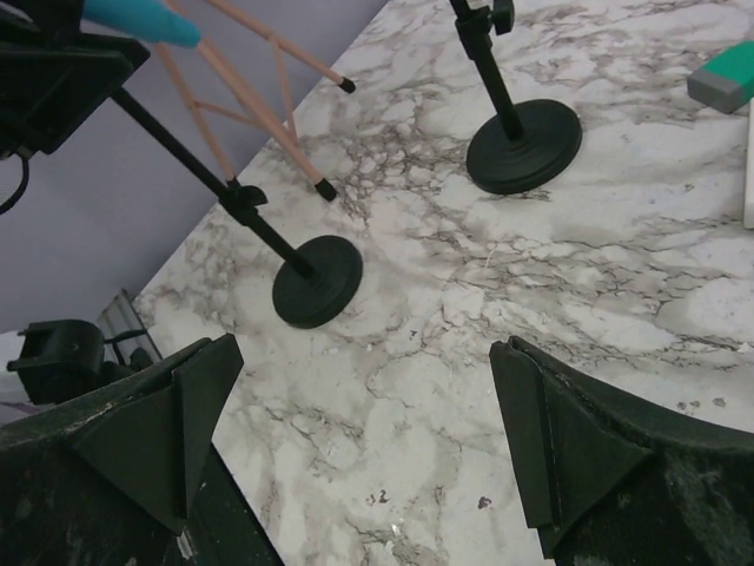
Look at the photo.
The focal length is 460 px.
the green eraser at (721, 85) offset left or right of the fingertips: 10.6 inches to the right
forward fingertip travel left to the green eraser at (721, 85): 10.4 inches
